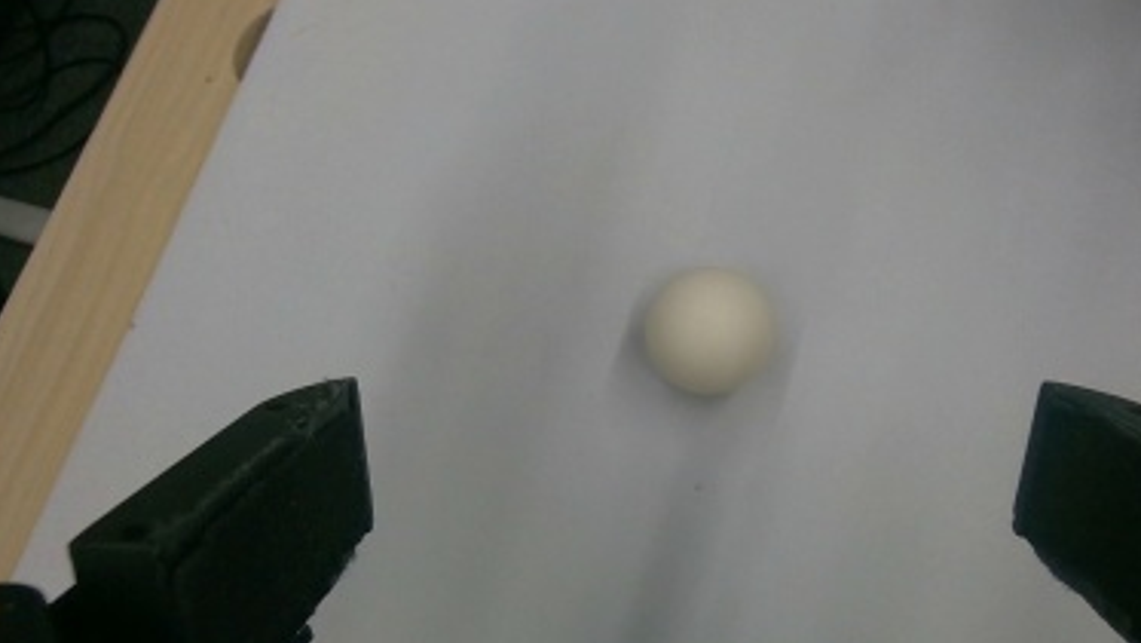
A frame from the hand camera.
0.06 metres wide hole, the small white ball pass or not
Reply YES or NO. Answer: YES.
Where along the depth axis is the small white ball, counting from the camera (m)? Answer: 0.198 metres.
